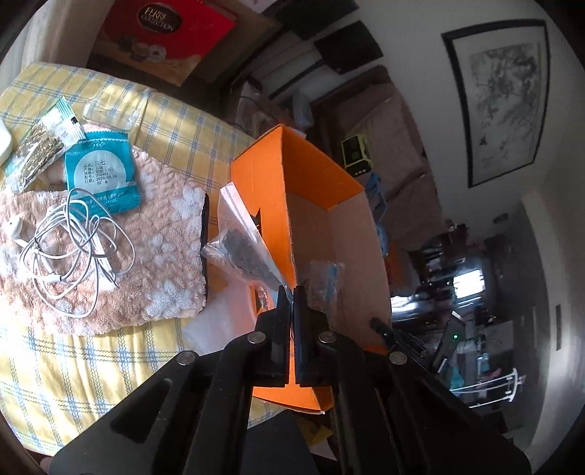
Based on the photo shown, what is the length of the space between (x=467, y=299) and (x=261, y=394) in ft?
12.281

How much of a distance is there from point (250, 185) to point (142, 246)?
0.134 metres

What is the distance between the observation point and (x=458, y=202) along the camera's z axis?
196.3 centimetres

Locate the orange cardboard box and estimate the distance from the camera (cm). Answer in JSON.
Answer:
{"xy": [314, 175], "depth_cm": 33.2}

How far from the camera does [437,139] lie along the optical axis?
1203 mm

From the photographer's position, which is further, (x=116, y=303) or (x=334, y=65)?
(x=334, y=65)

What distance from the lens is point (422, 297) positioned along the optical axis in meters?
3.109

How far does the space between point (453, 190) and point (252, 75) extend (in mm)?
2024

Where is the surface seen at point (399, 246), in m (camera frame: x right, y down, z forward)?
(0.942, 0.096, 1.799)

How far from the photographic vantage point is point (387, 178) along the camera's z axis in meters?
1.079

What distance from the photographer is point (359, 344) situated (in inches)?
14.02

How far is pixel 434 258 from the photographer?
7.330 ft

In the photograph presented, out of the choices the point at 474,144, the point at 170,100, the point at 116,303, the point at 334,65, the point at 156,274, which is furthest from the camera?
the point at 474,144

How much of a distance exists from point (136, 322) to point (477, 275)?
4071mm

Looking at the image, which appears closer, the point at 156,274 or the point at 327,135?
the point at 156,274

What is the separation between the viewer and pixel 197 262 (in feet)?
0.577

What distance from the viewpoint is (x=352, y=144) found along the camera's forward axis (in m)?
0.703

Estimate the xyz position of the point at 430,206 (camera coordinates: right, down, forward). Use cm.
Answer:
(109.3, -22.8, 152.0)
